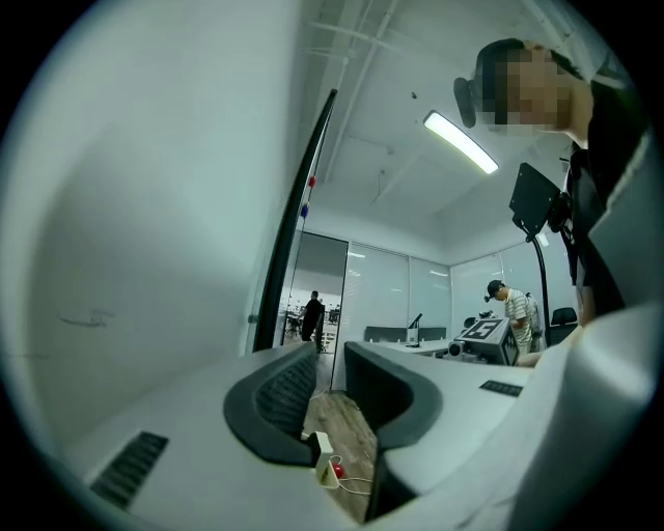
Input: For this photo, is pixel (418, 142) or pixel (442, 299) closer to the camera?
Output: pixel (418, 142)
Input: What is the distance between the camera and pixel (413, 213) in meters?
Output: 3.01 m
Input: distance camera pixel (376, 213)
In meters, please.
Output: 2.77 m
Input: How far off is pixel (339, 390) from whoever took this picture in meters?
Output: 1.90 m
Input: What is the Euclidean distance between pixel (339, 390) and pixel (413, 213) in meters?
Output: 3.52 m
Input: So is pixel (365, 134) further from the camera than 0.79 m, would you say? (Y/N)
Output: Y
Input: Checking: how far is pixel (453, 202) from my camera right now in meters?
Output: 2.68 m
